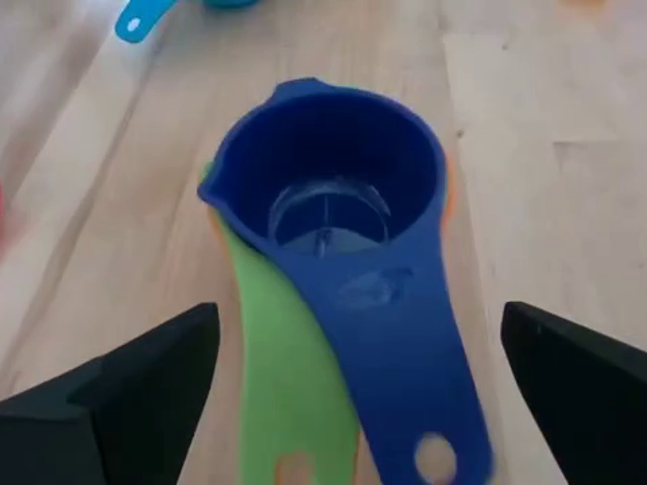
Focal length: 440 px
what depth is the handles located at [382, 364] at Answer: 110 millimeters
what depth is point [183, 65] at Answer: 279 millimeters
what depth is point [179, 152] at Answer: 235 millimeters
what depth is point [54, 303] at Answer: 188 millimeters
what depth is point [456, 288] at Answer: 181 millimeters
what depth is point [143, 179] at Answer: 226 millimeters
